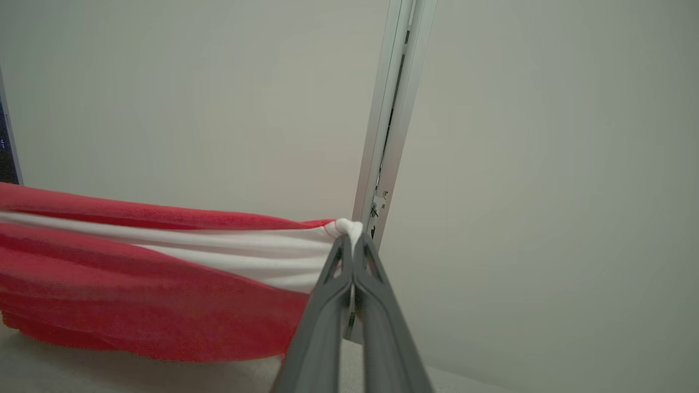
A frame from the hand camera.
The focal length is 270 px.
Of the spot at pixel (422,215) and the spot at pixel (194,180), the lower depth value goes to the spot at pixel (422,215).
Measured from the camera, the spot at pixel (498,166) is 46.5 centimeters away.
In this image, the depth of the spot at pixel (244,78) is roughly 51.7 centimeters.
By my estimate, the spot at pixel (102,375) is 23.5 centimeters from the camera.
From the viewpoint of this photo, the spot at pixel (615,310) is 47.4 centimeters away.
Along the camera's viewing axis, the spot at pixel (324,162) is 52.7 centimeters out.
distance from the spot at pixel (244,78) to the spot at pixel (498,166) is roughly 49.6 centimeters
